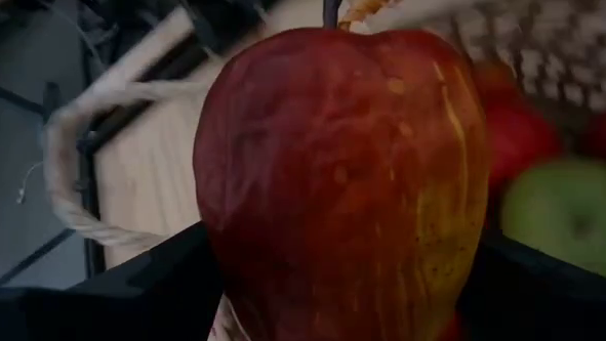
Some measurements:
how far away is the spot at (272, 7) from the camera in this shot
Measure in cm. 57.2 centimeters.
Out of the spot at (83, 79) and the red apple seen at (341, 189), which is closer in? The red apple seen at (341, 189).
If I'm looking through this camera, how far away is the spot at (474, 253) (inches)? 3.0 inches.
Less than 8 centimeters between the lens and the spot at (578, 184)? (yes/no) No.
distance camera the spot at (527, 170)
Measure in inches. 8.5 inches.
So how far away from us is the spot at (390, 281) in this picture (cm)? 6.9 centimeters.
